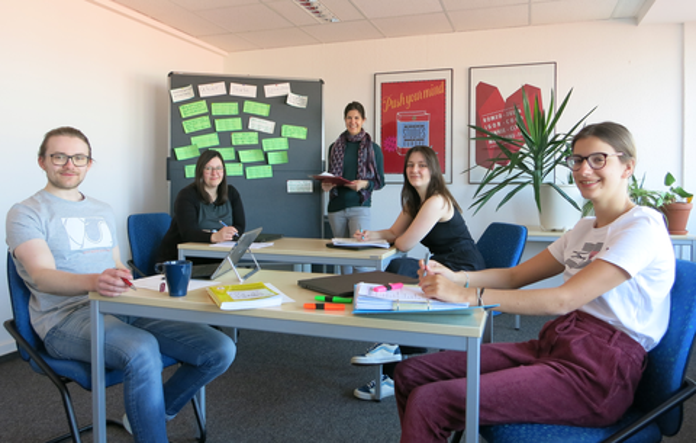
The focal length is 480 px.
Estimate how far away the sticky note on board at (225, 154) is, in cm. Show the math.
Edges: (209, 149), (234, 148)
Real size: about 20.9 cm
Size in pixels = sqrt((234 - 209)^2 + (149 - 148)^2) = 25 px
Distance from the camera = focal length * real size / size in pixels = 480 * 20.9 / 25 = 401.3 cm
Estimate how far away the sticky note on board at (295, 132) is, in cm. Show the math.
Edges: (281, 130), (307, 133)
Real size: about 23.3 cm
Size in pixels = sqrt((307 - 281)^2 + (133 - 130)^2) = 26 px
Distance from the camera = focal length * real size / size in pixels = 480 * 23.3 / 26 = 430.2 cm
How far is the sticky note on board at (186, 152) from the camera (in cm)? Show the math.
Edges: (175, 154), (199, 150)
Real size: about 20.3 cm
Size in pixels = sqrt((199 - 175)^2 + (154 - 150)^2) = 24 px
Distance from the camera = focal length * real size / size in pixels = 480 * 20.3 / 24 = 406.0 cm
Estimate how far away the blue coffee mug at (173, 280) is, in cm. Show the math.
Edges: (175, 259), (175, 297)
Real size: about 10.4 cm
Size in pixels = 297 - 259 = 38 px
Distance from the camera = focal length * real size / size in pixels = 480 * 10.4 / 38 = 131.4 cm
